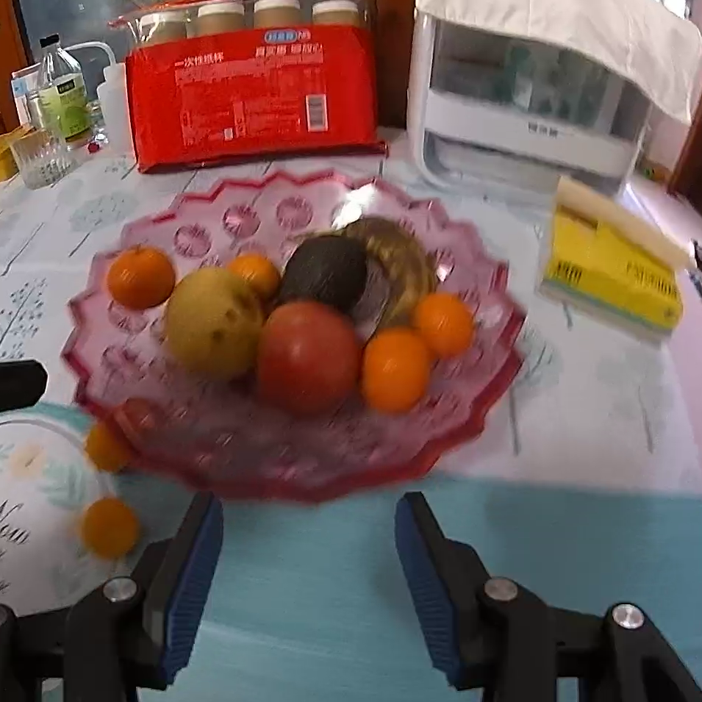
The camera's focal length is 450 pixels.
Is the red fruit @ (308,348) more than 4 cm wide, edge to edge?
yes
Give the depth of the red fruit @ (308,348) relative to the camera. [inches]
approximately 9.3 in
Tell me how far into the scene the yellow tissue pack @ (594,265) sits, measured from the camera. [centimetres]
approximately 30.1 cm
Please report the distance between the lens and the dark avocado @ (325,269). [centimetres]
approximately 29.0 cm
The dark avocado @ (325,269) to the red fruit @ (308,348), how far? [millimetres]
approximately 80 mm
